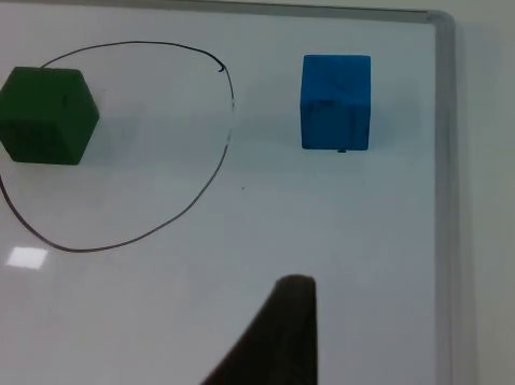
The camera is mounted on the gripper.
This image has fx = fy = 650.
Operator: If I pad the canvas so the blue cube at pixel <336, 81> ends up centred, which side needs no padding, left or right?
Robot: Left.
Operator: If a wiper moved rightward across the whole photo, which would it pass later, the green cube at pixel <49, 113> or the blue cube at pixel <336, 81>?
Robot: The blue cube.
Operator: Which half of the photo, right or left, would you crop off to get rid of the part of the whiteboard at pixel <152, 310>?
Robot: Left.
